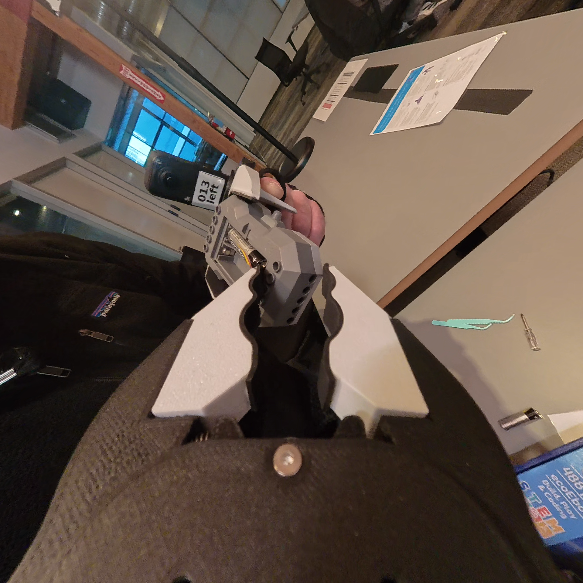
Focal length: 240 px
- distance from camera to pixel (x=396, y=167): 0.66 meters
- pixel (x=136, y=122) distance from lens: 4.30 meters
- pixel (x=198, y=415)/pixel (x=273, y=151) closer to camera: Pixel (x=198, y=415)
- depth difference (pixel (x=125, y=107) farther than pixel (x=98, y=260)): 3.63 meters
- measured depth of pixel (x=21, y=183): 2.26 meters
